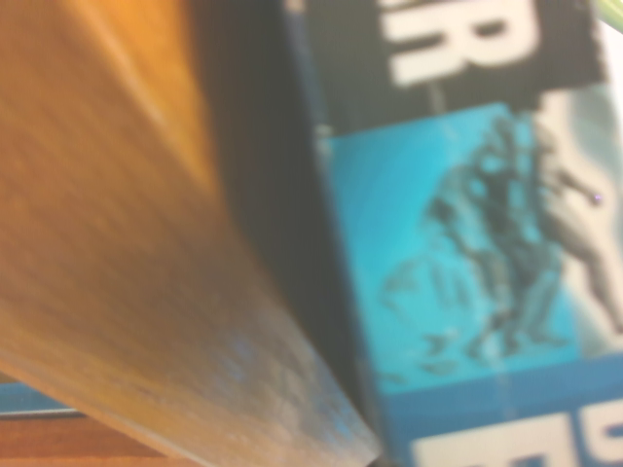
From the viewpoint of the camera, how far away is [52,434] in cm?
26.1

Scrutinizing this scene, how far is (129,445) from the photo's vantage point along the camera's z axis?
247mm

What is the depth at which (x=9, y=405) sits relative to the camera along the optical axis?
0.27 metres

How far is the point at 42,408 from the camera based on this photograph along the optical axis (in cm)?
26.9
